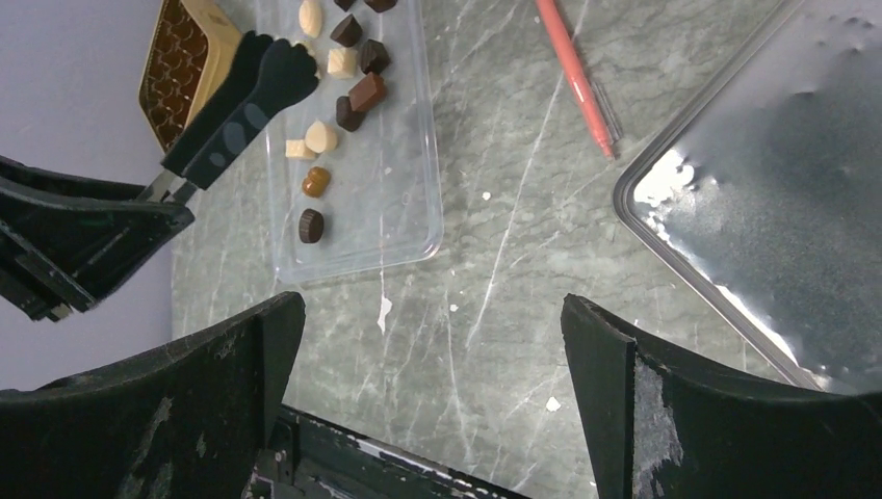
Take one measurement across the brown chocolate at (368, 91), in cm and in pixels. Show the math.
Physical size ≈ 3.9 cm
Edge pixels: (352, 107), (383, 79)
Apparent size = √((383 − 352)² + (107 − 79)²) = 42 px
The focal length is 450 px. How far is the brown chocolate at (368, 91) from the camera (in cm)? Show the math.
Distance = focal length × physical size ÷ apparent size = 450 × 3.9 ÷ 42 = 41.8 cm
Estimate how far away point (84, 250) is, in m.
0.26
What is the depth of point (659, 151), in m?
0.27
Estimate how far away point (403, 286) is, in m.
0.41
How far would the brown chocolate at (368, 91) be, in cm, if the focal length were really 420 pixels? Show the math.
Distance = focal length × physical size ÷ apparent size = 420 × 3.9 ÷ 42 = 39.0 cm
